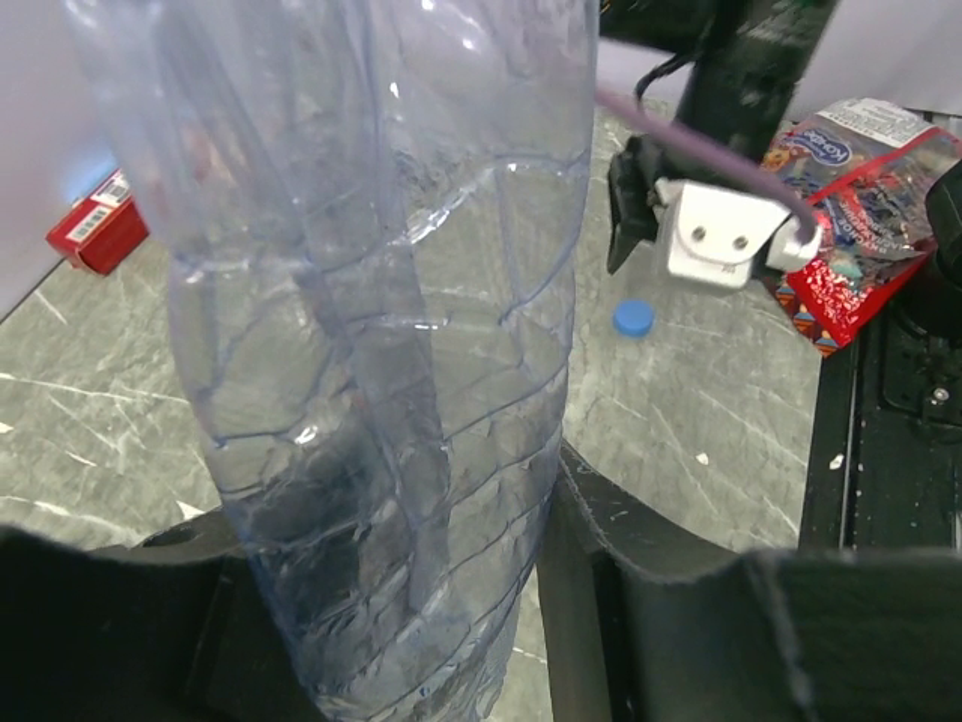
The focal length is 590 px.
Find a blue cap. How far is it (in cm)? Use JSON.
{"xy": [633, 319], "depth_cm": 49.7}
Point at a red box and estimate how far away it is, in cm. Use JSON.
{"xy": [101, 229], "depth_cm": 55.4}
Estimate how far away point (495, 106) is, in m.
0.07
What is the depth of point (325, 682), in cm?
8.6
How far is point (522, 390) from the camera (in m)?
0.09
